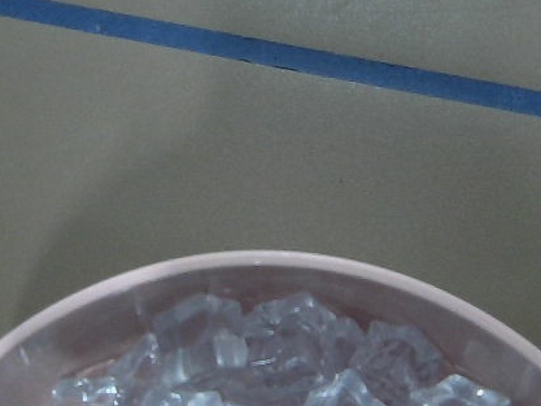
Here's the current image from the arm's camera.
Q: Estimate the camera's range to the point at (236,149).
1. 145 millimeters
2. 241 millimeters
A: 2
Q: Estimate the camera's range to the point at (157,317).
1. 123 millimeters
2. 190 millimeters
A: 2
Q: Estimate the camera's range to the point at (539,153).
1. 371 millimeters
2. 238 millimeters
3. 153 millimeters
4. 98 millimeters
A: 2
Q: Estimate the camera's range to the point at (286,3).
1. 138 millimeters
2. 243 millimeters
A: 2
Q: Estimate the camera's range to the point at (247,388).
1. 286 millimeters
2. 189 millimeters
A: 2
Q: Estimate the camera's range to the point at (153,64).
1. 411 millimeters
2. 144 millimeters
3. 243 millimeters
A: 3
